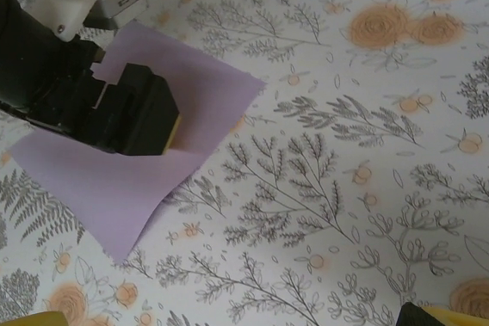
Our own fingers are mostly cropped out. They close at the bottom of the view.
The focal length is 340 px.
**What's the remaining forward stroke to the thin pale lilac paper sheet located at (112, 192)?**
0.201 m

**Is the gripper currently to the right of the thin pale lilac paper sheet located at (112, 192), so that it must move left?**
Yes

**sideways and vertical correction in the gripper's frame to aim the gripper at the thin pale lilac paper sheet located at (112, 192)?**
Left by 0.105 m / down by 0.050 m

